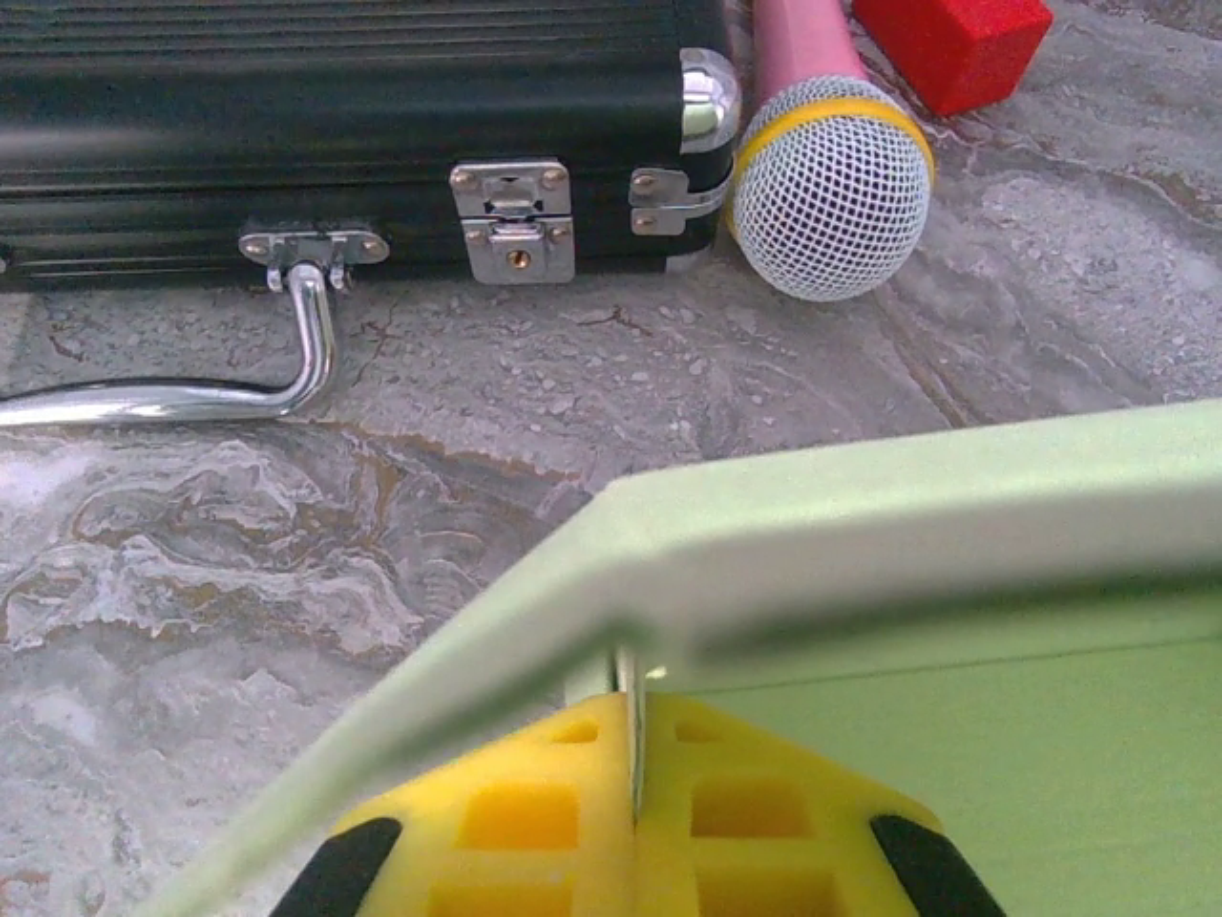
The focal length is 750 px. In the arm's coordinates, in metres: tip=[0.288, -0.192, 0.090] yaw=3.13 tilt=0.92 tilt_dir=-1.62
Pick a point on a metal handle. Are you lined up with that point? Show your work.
Metal handle: pixel (125, 400)
Spot straight below the gripper: (613, 783)
Error right in the image ≈ -0.124 m
Error up in the image ≈ 0.087 m
Image right, in the arm's axes = (cos(yaw), sin(yaw)) = (cos(3.13), sin(3.13)) = (-1.000, 0.012)
Image up, in the arm's axes = (-sin(yaw), cos(yaw)) = (-0.012, -1.000)
Move = error right · image right + error up · image up = -0.124 · (-1.000, 0.012) + 0.087 · (-0.012, -1.000) = (0.123, -0.088) m
Goal = tip + move = (0.288, -0.192) + (0.123, -0.088) = (0.411, -0.280) m
Length of the move = √(0.123² + (-0.088)²) = 0.151 m
Lined up (within 0.02 m)? 0.151 ≥ 0.02, so no
